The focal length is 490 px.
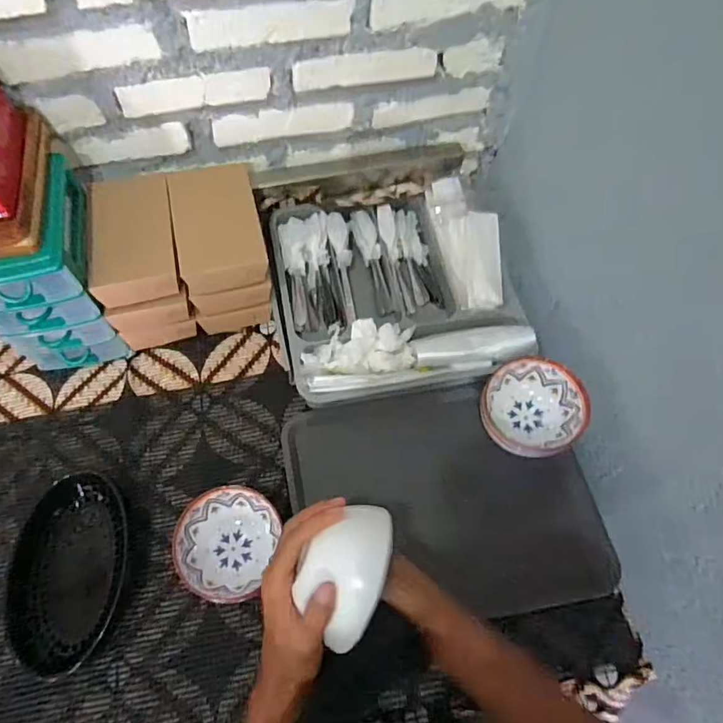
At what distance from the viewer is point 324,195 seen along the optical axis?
76.0 centimetres

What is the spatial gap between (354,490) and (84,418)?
0.389m

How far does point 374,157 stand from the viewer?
0.797 m

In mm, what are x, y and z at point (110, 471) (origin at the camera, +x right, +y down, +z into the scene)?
(-331, 146, 615)

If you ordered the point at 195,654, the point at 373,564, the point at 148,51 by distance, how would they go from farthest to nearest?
1. the point at 148,51
2. the point at 195,654
3. the point at 373,564

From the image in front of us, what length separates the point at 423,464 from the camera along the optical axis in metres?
0.635

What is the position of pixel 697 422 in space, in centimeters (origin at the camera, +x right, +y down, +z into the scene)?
(35.8, 6.9, 56.2)

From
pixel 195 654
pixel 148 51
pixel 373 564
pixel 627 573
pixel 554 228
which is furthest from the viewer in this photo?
pixel 554 228

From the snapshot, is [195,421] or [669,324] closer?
[669,324]

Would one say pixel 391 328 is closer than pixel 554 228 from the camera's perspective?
Yes

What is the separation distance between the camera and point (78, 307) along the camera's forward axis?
59.9 centimetres

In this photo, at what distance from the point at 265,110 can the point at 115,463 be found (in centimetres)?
51.6

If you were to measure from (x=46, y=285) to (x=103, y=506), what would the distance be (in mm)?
272

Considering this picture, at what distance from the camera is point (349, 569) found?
369 mm

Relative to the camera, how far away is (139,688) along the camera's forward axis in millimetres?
505

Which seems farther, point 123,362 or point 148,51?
point 123,362

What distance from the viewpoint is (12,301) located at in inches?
21.61

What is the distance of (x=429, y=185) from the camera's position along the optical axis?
79.3 centimetres

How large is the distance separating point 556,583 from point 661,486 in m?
0.171

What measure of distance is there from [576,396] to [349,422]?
27.9 centimetres

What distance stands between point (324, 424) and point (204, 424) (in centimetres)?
16.9

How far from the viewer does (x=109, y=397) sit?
674 mm

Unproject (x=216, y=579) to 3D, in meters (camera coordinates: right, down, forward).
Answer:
(-0.169, 0.253, 0.545)
